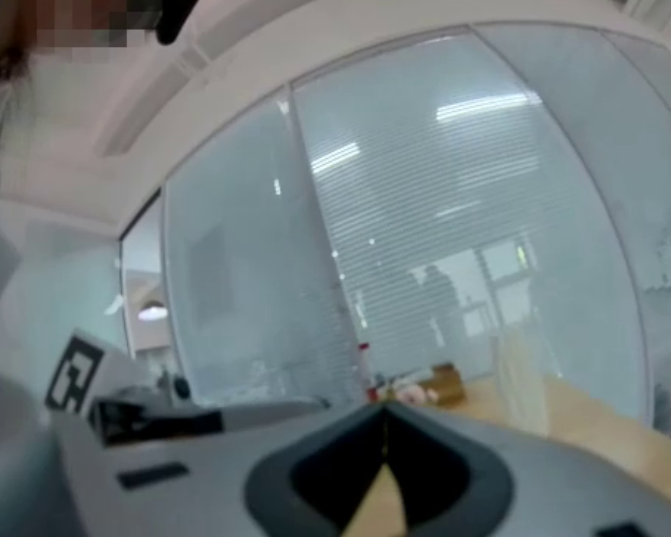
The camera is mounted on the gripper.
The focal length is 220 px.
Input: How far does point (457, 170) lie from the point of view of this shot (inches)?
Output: approx. 27.5 inches
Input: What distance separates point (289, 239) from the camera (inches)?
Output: approx. 35.8 inches
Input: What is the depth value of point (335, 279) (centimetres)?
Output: approx. 80.2 centimetres
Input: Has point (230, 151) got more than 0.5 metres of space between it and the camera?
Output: yes
